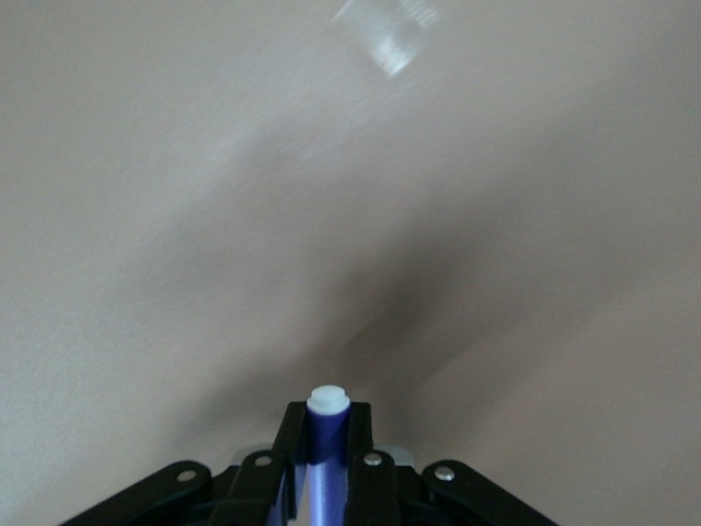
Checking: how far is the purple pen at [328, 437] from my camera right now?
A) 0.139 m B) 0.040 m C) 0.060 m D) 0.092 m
A) 0.139 m
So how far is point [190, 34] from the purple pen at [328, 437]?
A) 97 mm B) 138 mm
B) 138 mm
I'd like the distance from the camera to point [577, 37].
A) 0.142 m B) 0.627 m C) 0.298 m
A) 0.142 m
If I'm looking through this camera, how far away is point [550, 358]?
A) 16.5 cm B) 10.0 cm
A) 16.5 cm
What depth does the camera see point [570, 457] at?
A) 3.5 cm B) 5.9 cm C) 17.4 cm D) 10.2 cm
C) 17.4 cm
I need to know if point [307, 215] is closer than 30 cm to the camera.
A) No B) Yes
B) Yes
